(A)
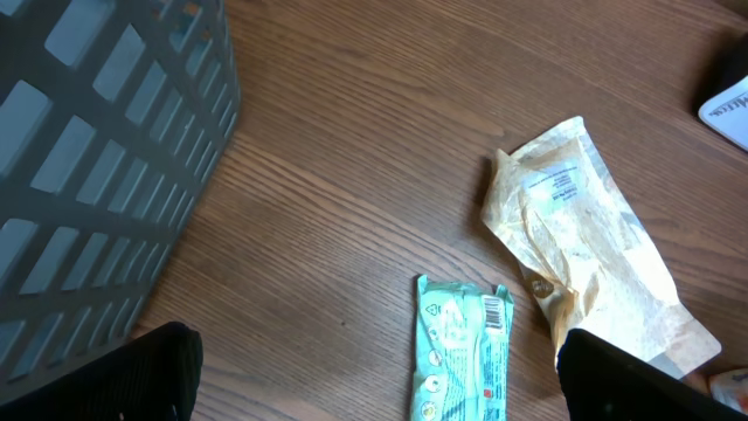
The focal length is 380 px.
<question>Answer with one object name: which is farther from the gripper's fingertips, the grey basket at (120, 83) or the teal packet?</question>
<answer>The teal packet.</answer>
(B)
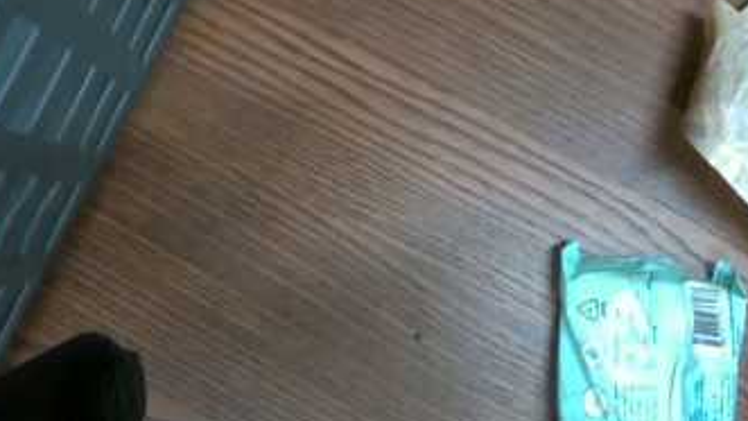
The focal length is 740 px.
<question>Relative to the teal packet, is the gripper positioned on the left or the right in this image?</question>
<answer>Left.</answer>
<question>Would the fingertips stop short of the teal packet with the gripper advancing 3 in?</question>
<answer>Yes.</answer>
